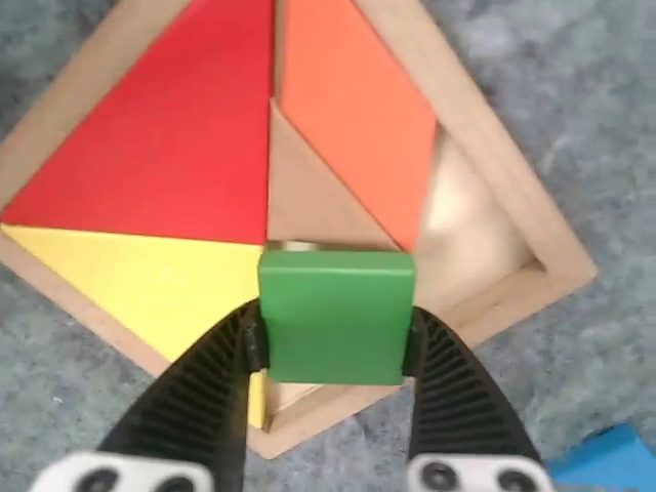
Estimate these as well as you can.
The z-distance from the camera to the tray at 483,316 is 0.134 m.
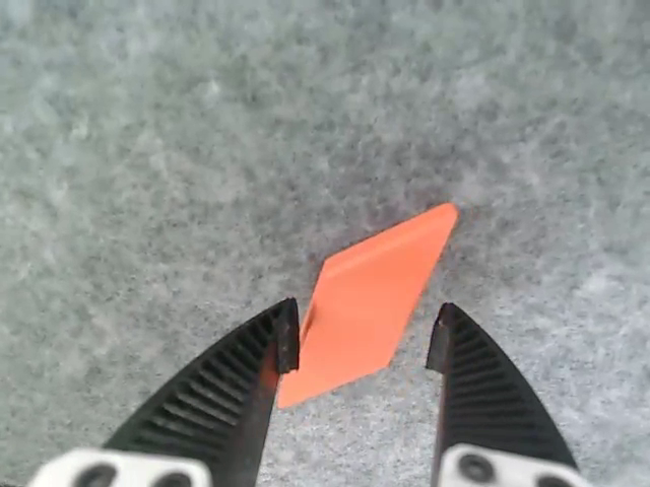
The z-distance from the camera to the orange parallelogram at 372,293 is 0.119 m.
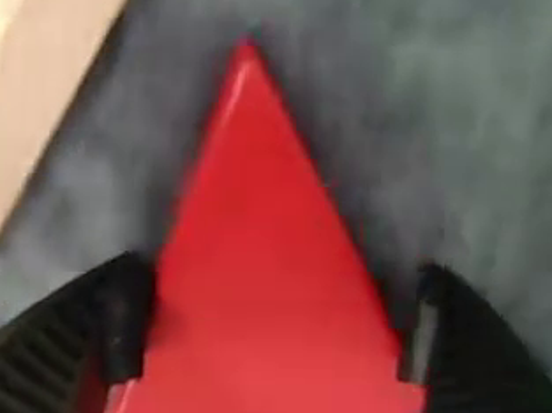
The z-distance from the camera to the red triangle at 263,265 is 0.112 m.
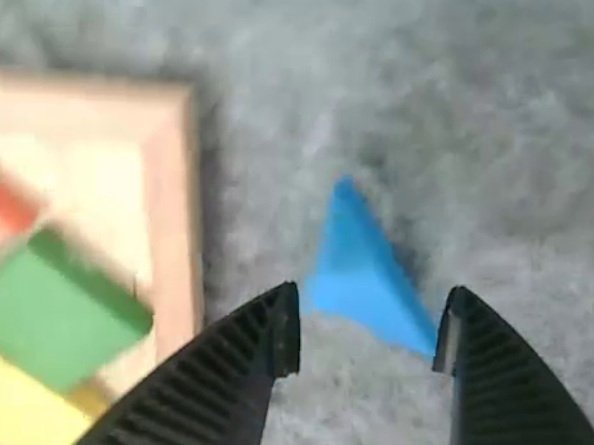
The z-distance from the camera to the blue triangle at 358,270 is 0.130 m.
